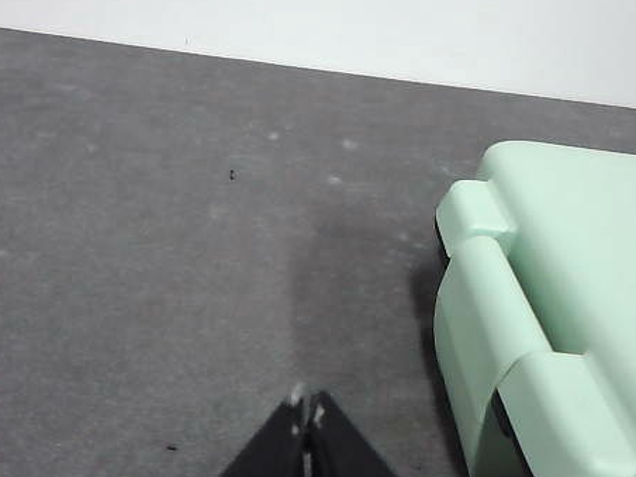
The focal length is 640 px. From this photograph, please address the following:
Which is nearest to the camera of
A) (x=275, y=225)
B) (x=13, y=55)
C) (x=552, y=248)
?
(x=552, y=248)

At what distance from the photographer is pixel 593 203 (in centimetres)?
29.0

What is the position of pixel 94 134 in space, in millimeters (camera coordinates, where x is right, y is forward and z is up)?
(-165, 476, 77)

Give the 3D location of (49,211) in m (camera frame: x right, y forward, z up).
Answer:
(-0.159, 0.378, 0.016)

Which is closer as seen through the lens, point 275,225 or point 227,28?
point 275,225

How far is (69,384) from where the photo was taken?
267 mm

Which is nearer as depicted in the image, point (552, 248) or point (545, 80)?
point (552, 248)

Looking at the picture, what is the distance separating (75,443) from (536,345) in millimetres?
174

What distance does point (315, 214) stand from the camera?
422 mm

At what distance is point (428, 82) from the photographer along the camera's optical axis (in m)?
0.71

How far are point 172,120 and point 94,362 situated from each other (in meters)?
0.28

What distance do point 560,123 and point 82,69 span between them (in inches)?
18.34

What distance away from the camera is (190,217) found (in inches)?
15.55

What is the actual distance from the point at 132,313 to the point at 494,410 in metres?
0.18

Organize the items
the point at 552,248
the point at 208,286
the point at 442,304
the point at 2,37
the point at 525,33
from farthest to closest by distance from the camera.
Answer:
the point at 525,33
the point at 2,37
the point at 208,286
the point at 442,304
the point at 552,248

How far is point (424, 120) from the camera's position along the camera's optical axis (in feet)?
1.99

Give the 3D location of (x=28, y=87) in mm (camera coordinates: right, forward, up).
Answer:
(-239, 533, 125)

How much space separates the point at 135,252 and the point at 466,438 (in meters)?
0.20

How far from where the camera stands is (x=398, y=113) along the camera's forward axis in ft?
2.01

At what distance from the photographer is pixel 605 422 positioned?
18.6cm

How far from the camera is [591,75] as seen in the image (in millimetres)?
710

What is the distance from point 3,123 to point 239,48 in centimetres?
28.1

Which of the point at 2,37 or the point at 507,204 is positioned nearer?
the point at 507,204
